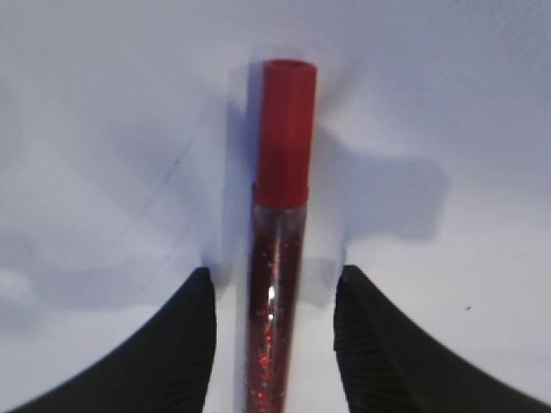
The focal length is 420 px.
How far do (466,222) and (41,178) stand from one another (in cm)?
11.4

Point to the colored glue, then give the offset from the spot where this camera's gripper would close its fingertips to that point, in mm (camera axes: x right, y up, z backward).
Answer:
[280,216], offset (2, 19, 18)

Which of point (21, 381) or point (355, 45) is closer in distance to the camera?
point (355, 45)

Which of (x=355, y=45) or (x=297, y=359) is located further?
(x=297, y=359)

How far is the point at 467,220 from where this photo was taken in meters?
0.12

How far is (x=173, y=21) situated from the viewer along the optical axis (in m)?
0.09

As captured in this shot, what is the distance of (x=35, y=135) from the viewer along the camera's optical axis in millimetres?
104

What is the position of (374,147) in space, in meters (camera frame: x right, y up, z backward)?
(0.025, 0.011, -0.108)

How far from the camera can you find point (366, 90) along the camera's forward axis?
101mm

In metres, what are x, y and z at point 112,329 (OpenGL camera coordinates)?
(-0.052, -0.044, -0.133)

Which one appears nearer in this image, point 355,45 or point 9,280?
point 355,45

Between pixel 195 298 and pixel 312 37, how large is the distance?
6.5 centimetres

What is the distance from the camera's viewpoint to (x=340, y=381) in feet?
0.49

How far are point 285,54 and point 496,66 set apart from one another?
49 mm

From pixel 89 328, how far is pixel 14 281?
2.6 cm

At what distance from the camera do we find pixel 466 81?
0.10 meters

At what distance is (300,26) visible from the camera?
9.4 cm

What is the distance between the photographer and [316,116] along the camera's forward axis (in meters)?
0.10
